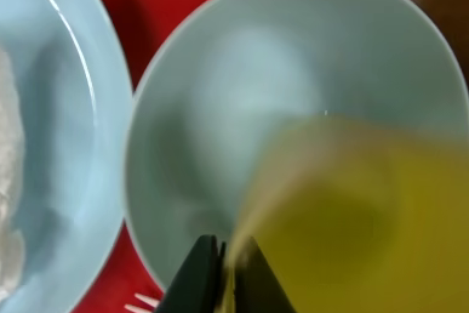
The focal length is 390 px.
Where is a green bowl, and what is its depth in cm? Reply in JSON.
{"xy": [308, 44], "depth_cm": 14.9}
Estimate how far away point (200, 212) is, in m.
0.152
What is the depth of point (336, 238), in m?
0.135
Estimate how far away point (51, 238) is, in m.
0.146
